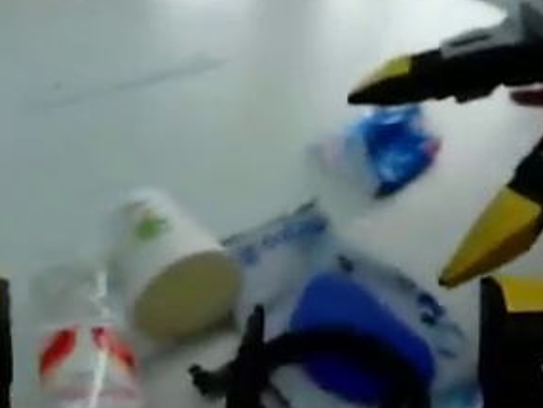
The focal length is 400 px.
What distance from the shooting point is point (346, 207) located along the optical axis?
1.181ft

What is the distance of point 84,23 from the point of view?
0.619 meters

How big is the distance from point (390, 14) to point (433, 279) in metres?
0.898

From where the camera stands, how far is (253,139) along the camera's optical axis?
0.420 metres

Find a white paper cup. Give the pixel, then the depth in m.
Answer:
(169, 264), 0.203 m

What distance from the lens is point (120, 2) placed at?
0.738 m

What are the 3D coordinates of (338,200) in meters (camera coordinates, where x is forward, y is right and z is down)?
(0.367, 0.061, -0.002)

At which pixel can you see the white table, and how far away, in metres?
[37, 103], 0.407 metres

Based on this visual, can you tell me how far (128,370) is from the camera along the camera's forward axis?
0.172 m

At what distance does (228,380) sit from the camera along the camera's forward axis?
0.699ft

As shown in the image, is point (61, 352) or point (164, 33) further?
point (164, 33)

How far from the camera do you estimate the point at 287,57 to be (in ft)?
2.005

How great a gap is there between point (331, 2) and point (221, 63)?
57.1 centimetres

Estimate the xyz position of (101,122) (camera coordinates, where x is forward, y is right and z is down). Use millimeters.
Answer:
(400, -183, -83)

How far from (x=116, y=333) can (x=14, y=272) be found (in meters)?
0.122

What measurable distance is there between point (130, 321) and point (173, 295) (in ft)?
0.092

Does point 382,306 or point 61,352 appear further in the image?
point 382,306

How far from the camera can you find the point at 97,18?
64.8 cm

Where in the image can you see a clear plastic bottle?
[84, 372]
